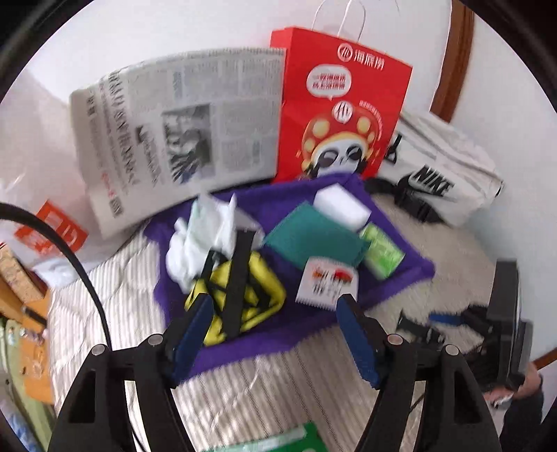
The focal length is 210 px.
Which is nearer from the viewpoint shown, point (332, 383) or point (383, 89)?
point (332, 383)

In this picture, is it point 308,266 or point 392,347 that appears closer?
point 392,347

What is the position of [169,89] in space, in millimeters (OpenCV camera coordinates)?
(-120, -172, 174)

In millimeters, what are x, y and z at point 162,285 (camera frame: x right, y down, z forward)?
(-123, 48, 207)

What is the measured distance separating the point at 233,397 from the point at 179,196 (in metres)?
0.255

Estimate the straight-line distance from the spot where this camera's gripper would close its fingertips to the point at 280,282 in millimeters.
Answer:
129

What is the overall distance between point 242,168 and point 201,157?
6.2cm

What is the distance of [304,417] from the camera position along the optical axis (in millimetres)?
165

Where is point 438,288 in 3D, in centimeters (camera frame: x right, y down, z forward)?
(26.8, 7.7, 26.9)

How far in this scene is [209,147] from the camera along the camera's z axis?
0.248 m

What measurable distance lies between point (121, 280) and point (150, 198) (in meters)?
0.126

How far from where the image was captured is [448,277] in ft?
0.931

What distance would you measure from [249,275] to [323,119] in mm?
242

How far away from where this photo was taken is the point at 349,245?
0.263 metres

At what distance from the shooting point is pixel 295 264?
262mm

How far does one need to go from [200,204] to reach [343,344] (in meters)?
0.233

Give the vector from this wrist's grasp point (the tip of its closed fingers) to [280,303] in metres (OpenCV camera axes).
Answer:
(0.006, 0.032, 0.094)

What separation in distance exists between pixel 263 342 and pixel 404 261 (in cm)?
22.3

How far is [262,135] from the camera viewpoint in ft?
0.871

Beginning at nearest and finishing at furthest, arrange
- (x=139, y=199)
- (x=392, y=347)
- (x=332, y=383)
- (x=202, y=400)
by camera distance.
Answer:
1. (x=392, y=347)
2. (x=202, y=400)
3. (x=332, y=383)
4. (x=139, y=199)

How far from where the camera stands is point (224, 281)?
0.227m

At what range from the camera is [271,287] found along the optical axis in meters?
0.224

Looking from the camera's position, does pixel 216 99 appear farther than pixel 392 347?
Yes

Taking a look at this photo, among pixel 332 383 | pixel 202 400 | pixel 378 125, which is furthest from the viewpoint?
pixel 378 125

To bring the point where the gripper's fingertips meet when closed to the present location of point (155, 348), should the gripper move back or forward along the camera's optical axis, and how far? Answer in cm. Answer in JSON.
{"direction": "back", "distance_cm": 6.5}

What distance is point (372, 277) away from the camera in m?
0.268

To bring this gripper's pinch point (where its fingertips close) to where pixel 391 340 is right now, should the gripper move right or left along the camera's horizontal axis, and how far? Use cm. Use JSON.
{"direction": "right", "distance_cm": 4.7}
